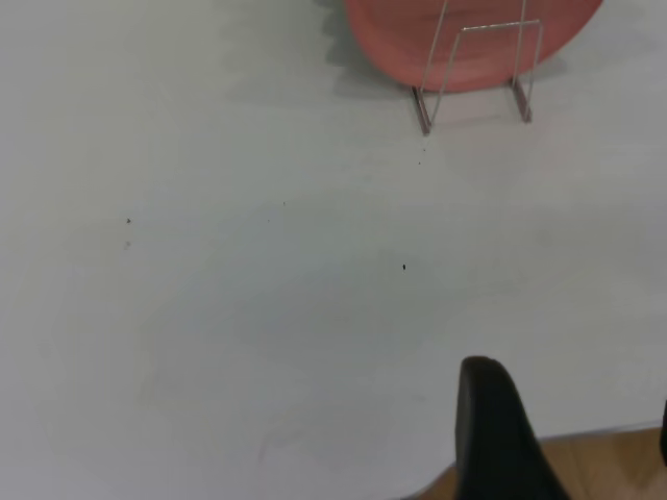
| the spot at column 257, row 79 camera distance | 551 millimeters |
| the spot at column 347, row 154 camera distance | 515 millimeters |
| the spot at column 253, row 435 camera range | 420 millimeters |
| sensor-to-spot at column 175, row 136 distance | 528 millimeters |
